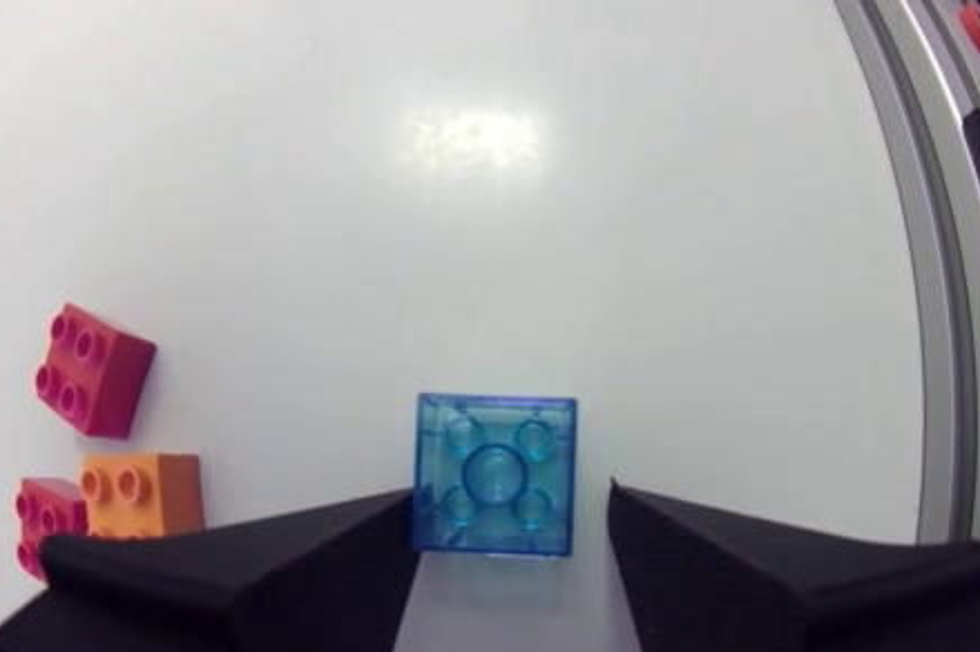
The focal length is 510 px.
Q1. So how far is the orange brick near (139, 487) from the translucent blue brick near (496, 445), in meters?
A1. 0.089 m.

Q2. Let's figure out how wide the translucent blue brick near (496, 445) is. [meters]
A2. 0.032 m.

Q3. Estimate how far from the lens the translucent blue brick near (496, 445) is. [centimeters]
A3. 10.0 cm.

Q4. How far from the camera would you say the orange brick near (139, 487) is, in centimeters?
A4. 9.5 cm.

